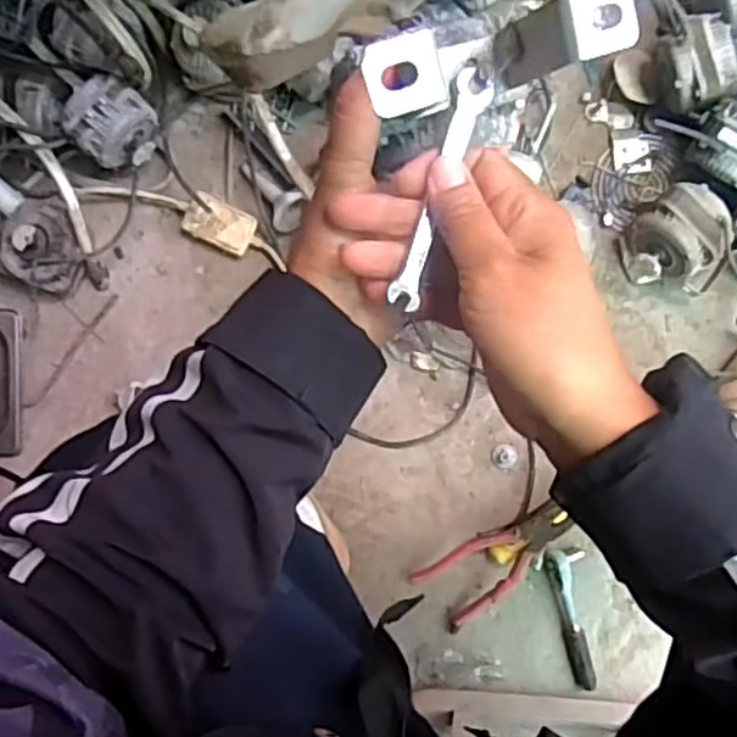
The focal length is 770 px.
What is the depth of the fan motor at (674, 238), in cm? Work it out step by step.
Edges: (616, 240), (733, 240)
Physical span: about 12.2 cm
Span in pixels = 733 - 616 = 117 px
Distance = focal length * physical span / span in pixels = 770 * 12.2 / 117 = 80.3 cm
